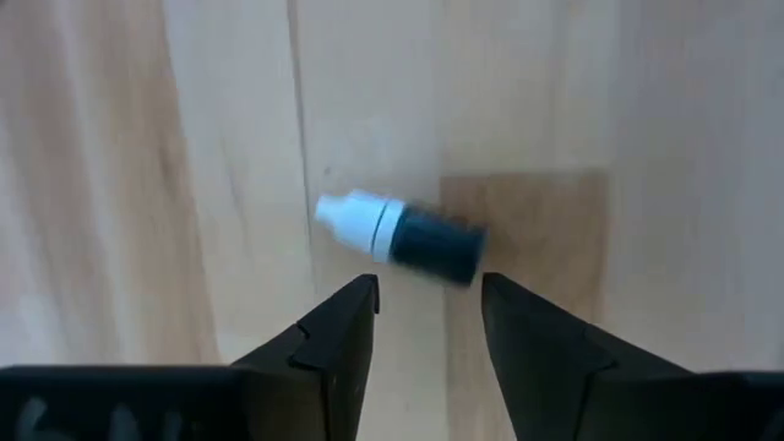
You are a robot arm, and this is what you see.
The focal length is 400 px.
Does the gripper's pointing line miss the white cap seen at (360, 214) by more than 2 in? Return JSON.
Answer:
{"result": false}
What 3D move in camera directions (left/right, up/down, forward/back) takes the small dark bottle seen at (412, 238) to the position of the white cap seen at (360, 214)? Report lengths in inches. Count right and up and forward as positive. Return JSON.
Answer:
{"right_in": -0.6, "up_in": 0.3, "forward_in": 0.2}
